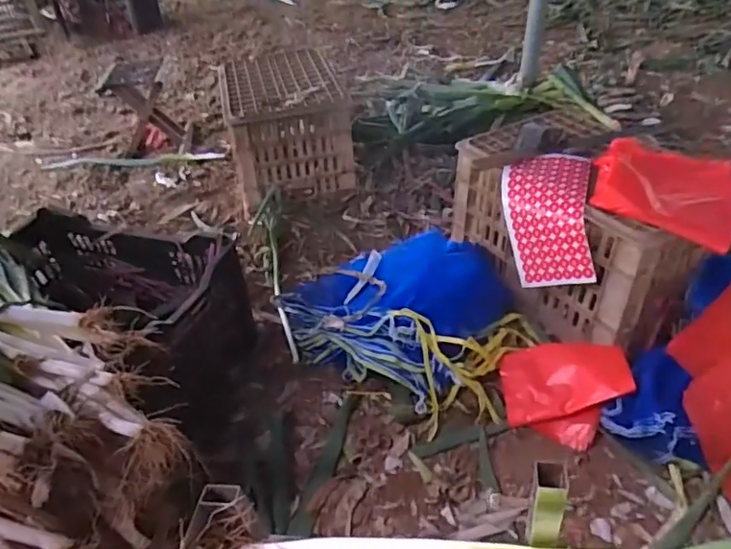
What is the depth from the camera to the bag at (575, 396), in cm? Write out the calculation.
Edge pixels: (502, 387), (636, 387)
Physical span parallel to the image plane: about 24.0 cm
Span in pixels = 636 - 502 = 134 px
Focal length: about 560 px
Depth = focal length * physical span / span in pixels = 560 * 24.0 / 134 = 100.3 cm
